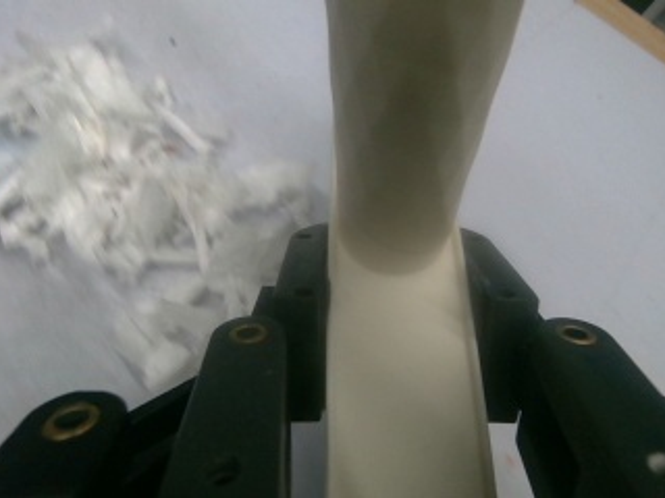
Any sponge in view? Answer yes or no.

No.

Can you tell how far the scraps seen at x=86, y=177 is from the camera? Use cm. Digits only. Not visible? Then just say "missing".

16.9

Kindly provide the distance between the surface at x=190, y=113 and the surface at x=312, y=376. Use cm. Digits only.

15.0

